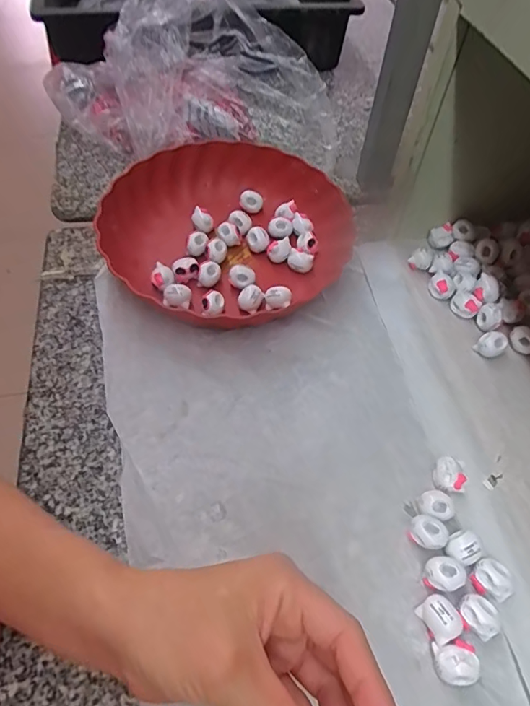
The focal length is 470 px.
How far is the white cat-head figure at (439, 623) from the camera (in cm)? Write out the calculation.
Edges: (427, 597), (454, 640)
Physical size ≈ 3.3 cm
Size in the image = sqrt((454 - 427)^2 + (640 - 597)^2) = 51 px
Distance = focal length * physical size / size in the image = 470 * 3.3 / 51 = 30.4 cm
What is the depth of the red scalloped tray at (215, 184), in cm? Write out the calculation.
Edges: (96, 234), (355, 234)
Physical size ≈ 26.8 cm
Size in the image = 355 - 96 = 259 px
Distance = focal length * physical size / size in the image = 470 * 26.8 / 259 = 48.6 cm
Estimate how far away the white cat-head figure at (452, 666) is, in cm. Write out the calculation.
Edges: (433, 662), (479, 662)
Physical size ≈ 2.8 cm
Size in the image = 479 - 433 = 46 px
Distance = focal length * physical size / size in the image = 470 * 2.8 / 46 = 28.6 cm
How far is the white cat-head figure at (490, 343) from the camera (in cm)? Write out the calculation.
Edges: (473, 346), (507, 346)
Physical size ≈ 3.1 cm
Size in the image = 507 - 473 = 34 px
Distance = focal length * physical size / size in the image = 470 * 3.1 / 34 = 42.9 cm
